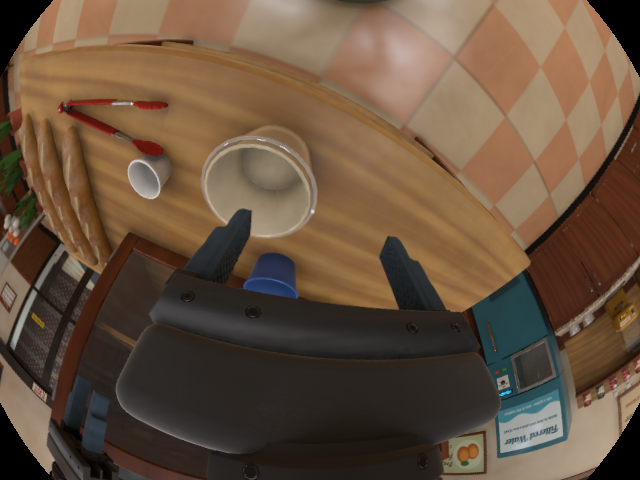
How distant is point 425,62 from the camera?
0.65 metres

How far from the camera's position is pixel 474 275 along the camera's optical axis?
397mm

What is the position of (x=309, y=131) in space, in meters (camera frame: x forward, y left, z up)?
(0.218, 0.012, 0.120)

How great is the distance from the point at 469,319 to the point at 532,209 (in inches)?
50.58

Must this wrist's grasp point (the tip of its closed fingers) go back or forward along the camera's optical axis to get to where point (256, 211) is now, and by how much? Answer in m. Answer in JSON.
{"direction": "forward", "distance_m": 0.089}

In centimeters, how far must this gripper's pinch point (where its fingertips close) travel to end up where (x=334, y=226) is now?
16.7

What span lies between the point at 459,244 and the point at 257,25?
1.08 meters

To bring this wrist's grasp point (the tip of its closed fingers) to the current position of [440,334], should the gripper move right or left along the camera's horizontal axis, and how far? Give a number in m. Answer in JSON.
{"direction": "right", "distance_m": 0.042}

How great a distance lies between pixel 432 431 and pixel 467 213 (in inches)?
13.13

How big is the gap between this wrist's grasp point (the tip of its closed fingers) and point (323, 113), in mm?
140

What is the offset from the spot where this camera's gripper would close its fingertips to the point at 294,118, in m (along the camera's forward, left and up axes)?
(0.055, 0.027, 0.128)

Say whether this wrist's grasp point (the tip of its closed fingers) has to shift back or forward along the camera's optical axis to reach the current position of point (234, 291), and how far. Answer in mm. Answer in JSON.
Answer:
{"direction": "back", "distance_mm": 91}

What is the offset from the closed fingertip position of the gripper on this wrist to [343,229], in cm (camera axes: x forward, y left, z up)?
(16.8, -3.5, 1.2)

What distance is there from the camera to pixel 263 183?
0.26 metres

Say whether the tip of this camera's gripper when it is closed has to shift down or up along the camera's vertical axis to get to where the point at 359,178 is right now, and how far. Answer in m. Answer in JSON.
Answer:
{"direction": "up", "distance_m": 0.073}

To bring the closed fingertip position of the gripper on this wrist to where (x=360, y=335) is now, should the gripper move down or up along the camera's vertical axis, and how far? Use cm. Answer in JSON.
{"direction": "down", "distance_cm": 3.1}

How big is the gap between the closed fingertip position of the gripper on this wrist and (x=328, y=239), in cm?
18.5

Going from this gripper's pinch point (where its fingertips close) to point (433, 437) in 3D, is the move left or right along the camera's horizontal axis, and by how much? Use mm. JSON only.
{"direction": "right", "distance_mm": 28}

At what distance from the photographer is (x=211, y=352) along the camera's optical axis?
0.137 ft

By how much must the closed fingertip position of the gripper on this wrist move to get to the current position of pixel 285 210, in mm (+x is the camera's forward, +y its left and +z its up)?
(87, 38, 29)
